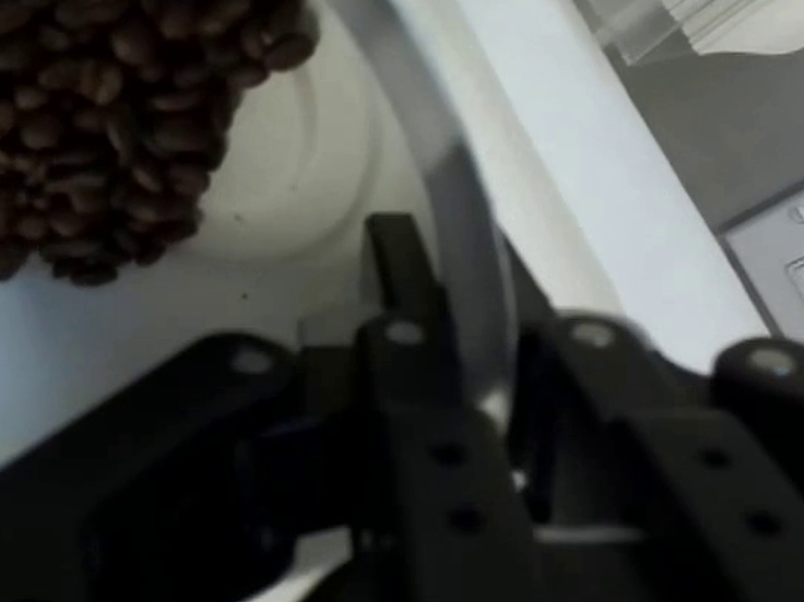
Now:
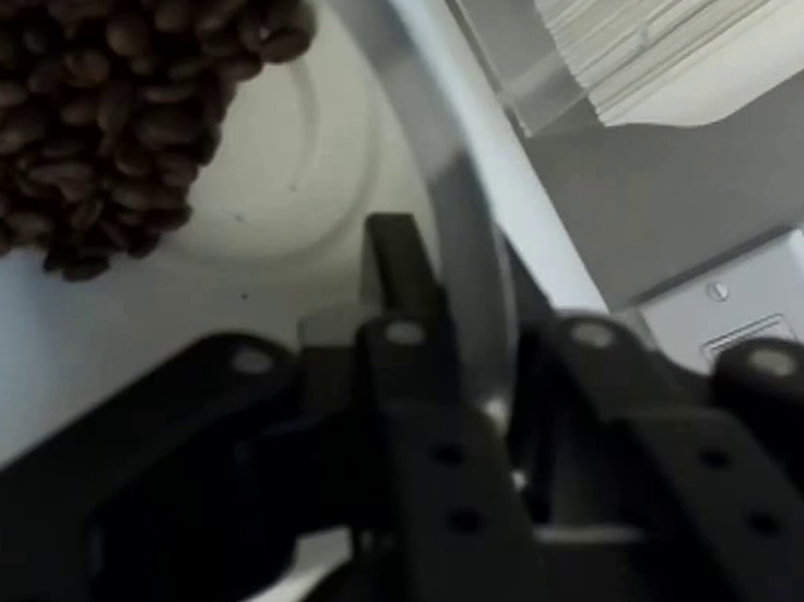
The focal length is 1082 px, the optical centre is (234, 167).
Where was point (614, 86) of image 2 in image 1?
[706, 17]
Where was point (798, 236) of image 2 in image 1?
out of view
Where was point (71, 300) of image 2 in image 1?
moved
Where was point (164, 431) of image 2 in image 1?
on the gripper
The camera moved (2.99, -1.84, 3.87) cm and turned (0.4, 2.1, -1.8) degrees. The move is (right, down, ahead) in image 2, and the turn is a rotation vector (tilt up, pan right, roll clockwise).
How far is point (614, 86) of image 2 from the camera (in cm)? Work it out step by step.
In image 1: (706, 17)
Lens distortion: small
With the camera's turn undone = (706, 17) rotated by (-0.4, -2.1, 1.8) degrees = (663, 41)
Shift in x = 663 - 614 = 49 px
Pixels from centre = 663 - 234 = 429 px
Depth = (focal length * move right - pixels from centre * move ahead) / shift = (1082 * 2.99 - 429 * 3.87) / 49 = (3235.18 - 1660.23) / 49 = 1574.95 / 49 = 32.1 cm
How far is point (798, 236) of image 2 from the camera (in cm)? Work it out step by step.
In image 1: out of view, so can't triangulate
Depth by eye ~ 39.4 cm
